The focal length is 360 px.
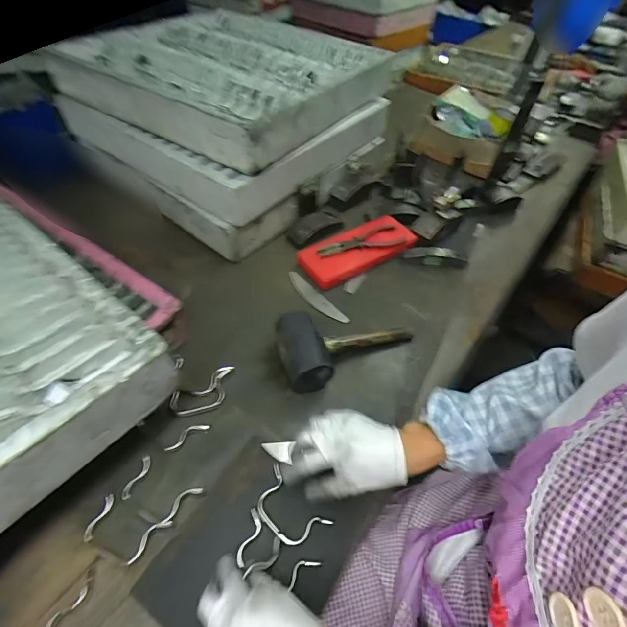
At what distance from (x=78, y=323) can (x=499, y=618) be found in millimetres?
497

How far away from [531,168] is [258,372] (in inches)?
40.53

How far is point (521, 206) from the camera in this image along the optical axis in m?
0.909

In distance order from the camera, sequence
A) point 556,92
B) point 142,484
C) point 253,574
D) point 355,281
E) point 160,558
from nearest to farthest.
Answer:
point 253,574 → point 160,558 → point 142,484 → point 355,281 → point 556,92

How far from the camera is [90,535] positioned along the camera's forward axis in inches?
16.56

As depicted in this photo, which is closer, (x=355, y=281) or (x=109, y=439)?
(x=109, y=439)

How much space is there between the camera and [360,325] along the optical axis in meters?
0.661

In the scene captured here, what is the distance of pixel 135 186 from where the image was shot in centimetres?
75.9

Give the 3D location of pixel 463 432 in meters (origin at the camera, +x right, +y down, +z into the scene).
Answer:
(0.161, 0.127, 0.384)

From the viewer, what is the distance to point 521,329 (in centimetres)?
167.5

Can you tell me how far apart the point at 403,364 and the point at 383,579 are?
294mm

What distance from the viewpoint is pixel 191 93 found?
664mm

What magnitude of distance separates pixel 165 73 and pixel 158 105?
0.596ft

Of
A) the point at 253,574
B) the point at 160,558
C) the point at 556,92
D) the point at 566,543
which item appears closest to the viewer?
the point at 566,543

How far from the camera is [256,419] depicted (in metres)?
0.526

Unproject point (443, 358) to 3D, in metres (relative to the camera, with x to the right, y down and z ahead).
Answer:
(0.219, 0.075, 0.601)

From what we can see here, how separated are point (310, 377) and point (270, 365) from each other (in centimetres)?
9.7

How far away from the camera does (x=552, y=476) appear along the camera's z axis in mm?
237

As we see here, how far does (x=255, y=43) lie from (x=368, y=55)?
26.1 cm

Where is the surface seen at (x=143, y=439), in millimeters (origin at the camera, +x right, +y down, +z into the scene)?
(-226, 168, 492)

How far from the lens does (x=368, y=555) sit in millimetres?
475

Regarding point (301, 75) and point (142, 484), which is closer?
point (142, 484)

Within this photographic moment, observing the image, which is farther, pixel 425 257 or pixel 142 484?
pixel 425 257
